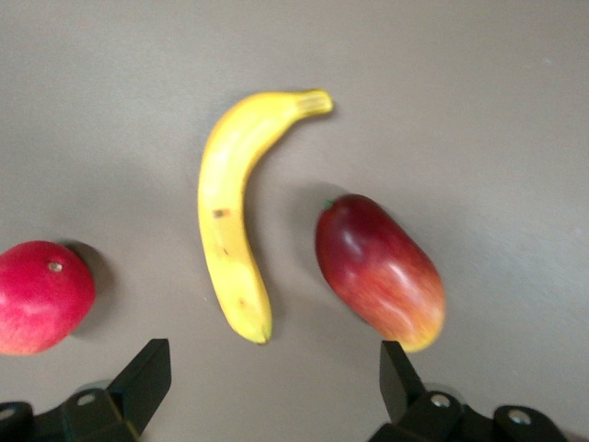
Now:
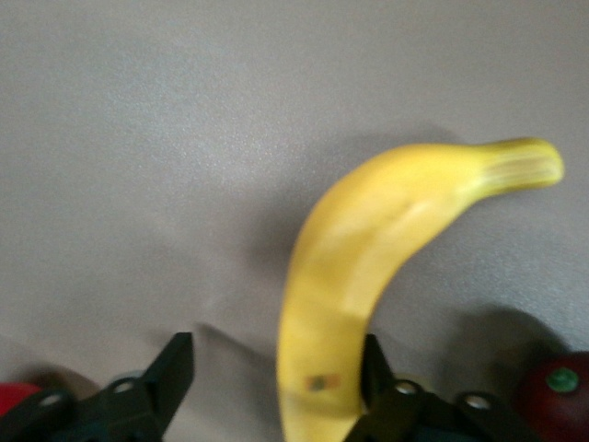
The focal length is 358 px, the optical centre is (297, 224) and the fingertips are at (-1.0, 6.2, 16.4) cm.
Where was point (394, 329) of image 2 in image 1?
[264, 199]
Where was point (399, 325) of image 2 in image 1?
[267, 197]
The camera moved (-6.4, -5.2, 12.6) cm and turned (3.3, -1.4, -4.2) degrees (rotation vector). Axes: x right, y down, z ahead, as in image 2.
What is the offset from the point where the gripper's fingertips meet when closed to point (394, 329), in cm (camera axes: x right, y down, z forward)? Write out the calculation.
In image 1: (264, 199)
Lens distortion: small
Corrected for the turn = (264, 199) rotated by (-3.3, 1.4, 4.2) degrees = (274, 218)
Shift in x = 274 - 394 = -120 px
Pixels from centre = 274 - 297 = -23 px
Depth = (focal length * move right - pixels from centre * move ahead) / shift = (358 * (-6.4) - (-23) * 12.6) / (-120) = (-2291.2 - (-289.8)) / (-120) = -2001.4 / (-120) = 16.7 cm
Right of the camera = (x - centre x) * depth / focal length = (394 - 297) * 16.7 / 358 = 4.5 cm
Down from the camera = (y - centre y) * depth / focal length = (329 - 224) * 16.7 / 358 = 4.9 cm
From the fingertips = (right, down, depth) - fingertips = (4.5, 4.9, 16.7) - (-1.0, 6.2, 16.4) = (5.5, -1.3, 0.3) cm
Between the fingers? no
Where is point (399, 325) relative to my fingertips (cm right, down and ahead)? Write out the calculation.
In image 1: (267, 197)
Lens distortion: small
Corrected for the turn = (267, 197) rotated by (-3.3, 1.4, 4.2) degrees = (277, 216)
Shift in x = 277 - 399 = -122 px
Pixels from centre = 277 - 297 = -20 px
Depth = (focal length * move right - pixels from centre * move ahead) / shift = (358 * (-6.4) - (-20) * 12.6) / (-122) = (-2291.2 - (-252)) / (-122) = -2039.2 / (-122) = 16.7 cm
Right of the camera = (x - centre x) * depth / focal length = (399 - 297) * 16.7 / 358 = 4.8 cm
Down from the camera = (y - centre y) * depth / focal length = (325 - 224) * 16.7 / 358 = 4.7 cm
From the fingertips = (right, down, depth) - fingertips = (4.8, 4.7, 16.7) - (-1.0, 6.2, 16.4) = (5.8, -1.5, 0.3) cm
Between the fingers? no
